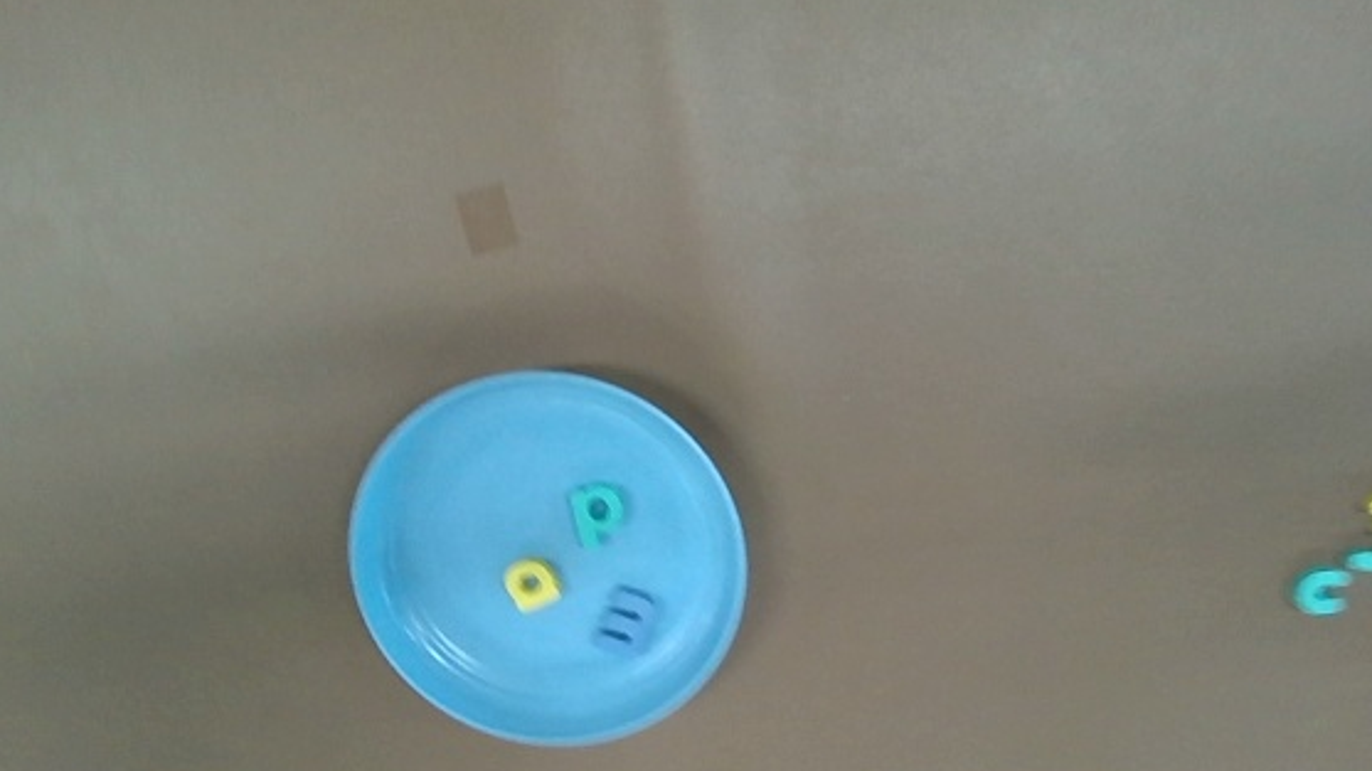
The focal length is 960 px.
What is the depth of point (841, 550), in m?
0.494
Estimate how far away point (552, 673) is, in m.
0.511
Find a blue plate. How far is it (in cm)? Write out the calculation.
Pixel: (555, 474)
Edge pixels: (351, 557), (745, 557)
Size in the image = 745 − 351 = 394 px
Actual size ≈ 19.8 cm
Depth = focal length × actual size ÷ size in the image = 960 × 19.8 ÷ 394 = 48.2 cm
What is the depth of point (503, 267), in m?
0.460
